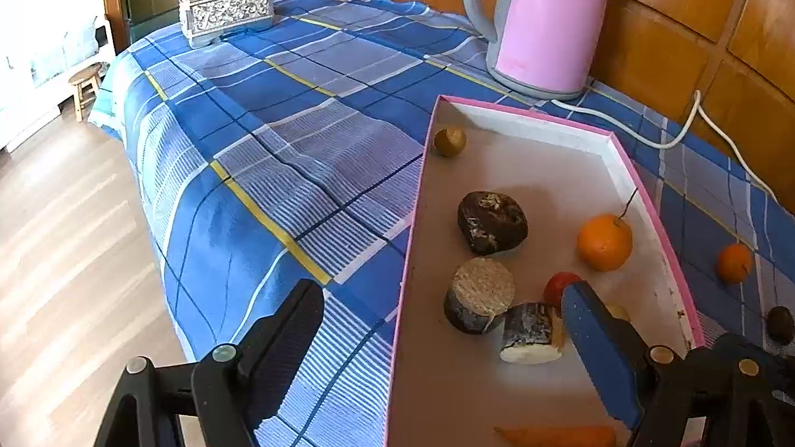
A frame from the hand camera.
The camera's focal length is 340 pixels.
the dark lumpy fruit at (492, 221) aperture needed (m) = 0.044
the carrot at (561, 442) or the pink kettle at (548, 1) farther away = pink kettle
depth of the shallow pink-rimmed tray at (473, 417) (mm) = 143
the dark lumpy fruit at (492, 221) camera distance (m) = 0.213
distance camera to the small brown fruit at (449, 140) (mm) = 279
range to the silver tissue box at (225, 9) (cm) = 43.5
